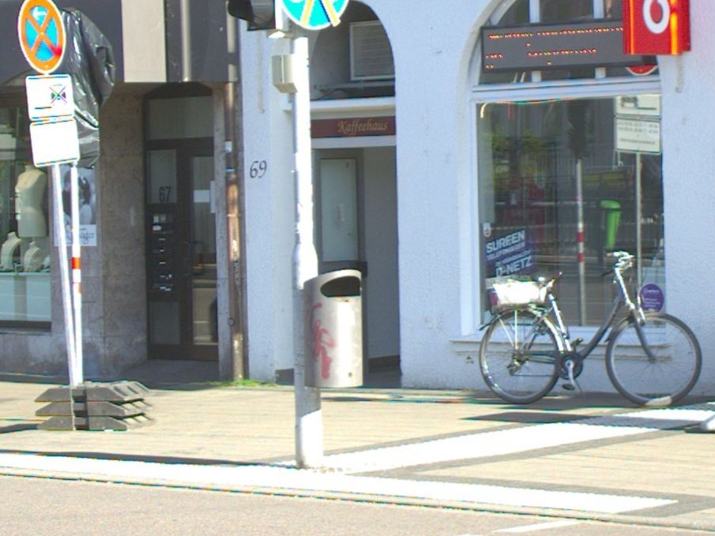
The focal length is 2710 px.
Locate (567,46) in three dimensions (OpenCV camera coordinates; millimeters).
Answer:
(1707, -1785, 22024)

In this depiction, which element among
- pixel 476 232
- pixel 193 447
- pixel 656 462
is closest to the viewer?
pixel 656 462

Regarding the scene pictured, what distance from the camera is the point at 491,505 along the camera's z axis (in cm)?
1400

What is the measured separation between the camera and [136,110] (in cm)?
2567

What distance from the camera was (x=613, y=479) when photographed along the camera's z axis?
14972 millimetres

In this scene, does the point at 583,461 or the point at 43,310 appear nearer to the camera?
the point at 583,461

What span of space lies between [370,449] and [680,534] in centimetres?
438

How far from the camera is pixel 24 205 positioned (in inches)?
1108

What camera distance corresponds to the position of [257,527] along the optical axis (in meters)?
13.1

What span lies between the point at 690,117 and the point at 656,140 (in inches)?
165

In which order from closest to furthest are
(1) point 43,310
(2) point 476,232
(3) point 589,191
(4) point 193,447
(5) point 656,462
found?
1. (5) point 656,462
2. (4) point 193,447
3. (2) point 476,232
4. (3) point 589,191
5. (1) point 43,310

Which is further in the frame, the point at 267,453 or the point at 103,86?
the point at 103,86

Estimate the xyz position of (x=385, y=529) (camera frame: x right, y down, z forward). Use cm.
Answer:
(13, 125, 1307)

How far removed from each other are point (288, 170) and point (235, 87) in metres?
0.93

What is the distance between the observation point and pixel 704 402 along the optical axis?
19449 millimetres

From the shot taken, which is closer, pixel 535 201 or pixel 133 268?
pixel 535 201

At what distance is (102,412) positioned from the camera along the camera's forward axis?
2057cm

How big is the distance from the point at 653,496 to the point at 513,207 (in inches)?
356

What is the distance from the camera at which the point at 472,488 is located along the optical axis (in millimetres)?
14697

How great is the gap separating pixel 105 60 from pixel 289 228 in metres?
3.53

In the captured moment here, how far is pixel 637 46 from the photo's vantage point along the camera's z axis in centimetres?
2162

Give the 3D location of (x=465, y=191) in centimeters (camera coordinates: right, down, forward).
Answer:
(91, -64, 2279)

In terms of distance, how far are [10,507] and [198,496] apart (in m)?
1.02
